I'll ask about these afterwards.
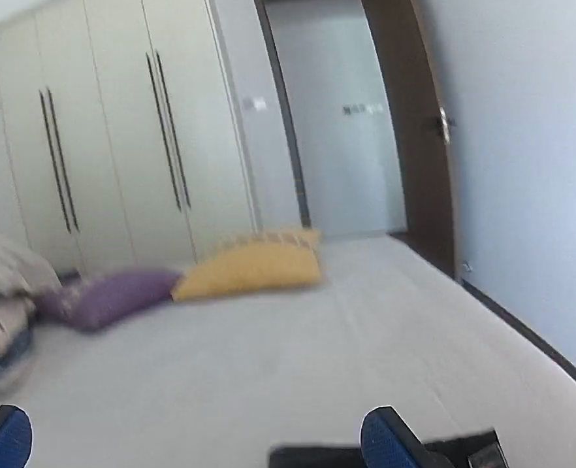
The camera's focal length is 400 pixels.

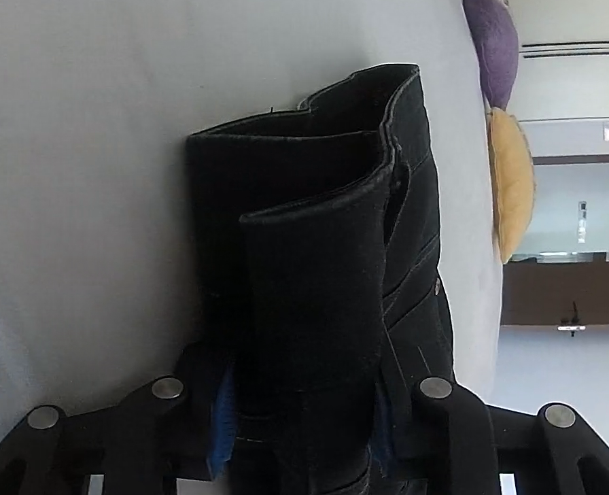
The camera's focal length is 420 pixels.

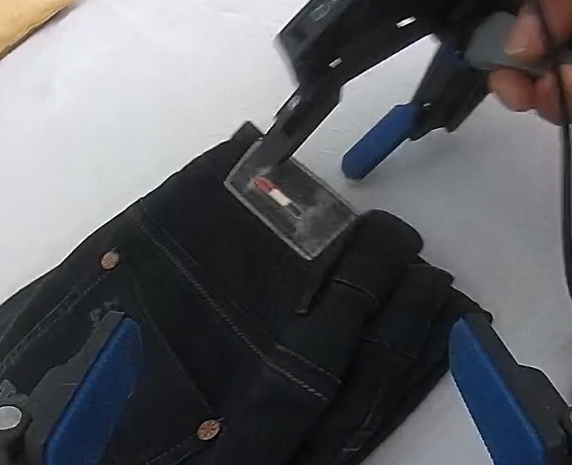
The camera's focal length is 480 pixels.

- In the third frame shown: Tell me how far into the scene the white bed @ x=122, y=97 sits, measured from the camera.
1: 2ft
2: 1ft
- 1
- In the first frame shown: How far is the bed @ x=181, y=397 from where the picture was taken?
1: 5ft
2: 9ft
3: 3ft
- 3
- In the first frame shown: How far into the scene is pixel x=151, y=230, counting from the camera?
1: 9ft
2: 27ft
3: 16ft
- 1
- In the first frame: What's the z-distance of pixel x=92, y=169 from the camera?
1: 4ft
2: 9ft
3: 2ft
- 2
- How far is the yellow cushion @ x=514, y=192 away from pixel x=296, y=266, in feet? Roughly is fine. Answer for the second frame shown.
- 4ft
